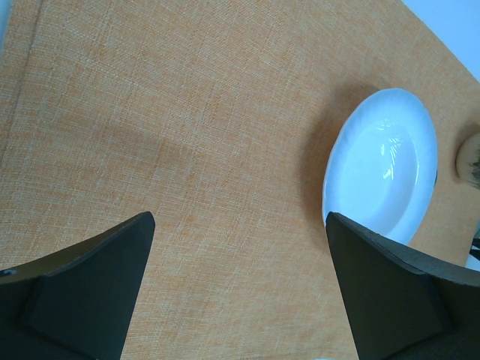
measured fingertip distance to the white plate at (380, 176):
0.23 meters
